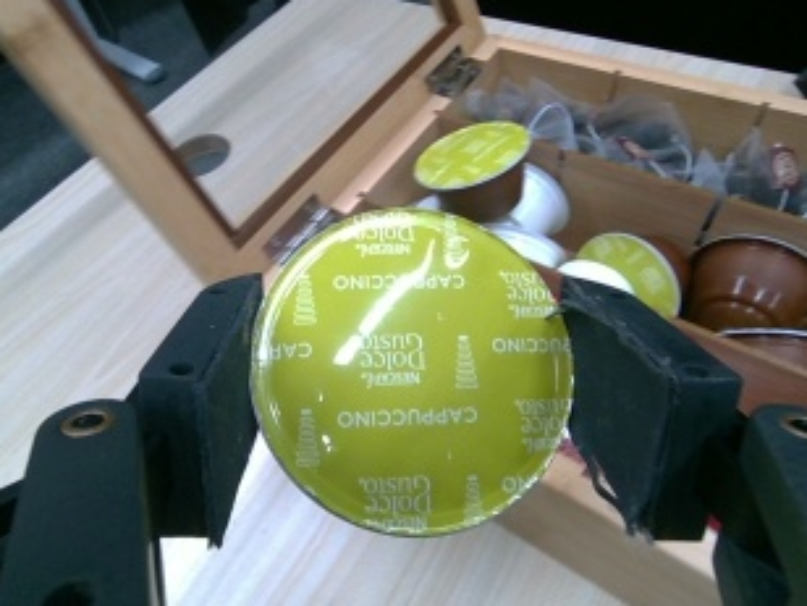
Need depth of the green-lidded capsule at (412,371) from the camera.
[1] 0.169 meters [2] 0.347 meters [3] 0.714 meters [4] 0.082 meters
4
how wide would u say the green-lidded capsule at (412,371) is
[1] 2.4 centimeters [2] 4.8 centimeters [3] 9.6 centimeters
2
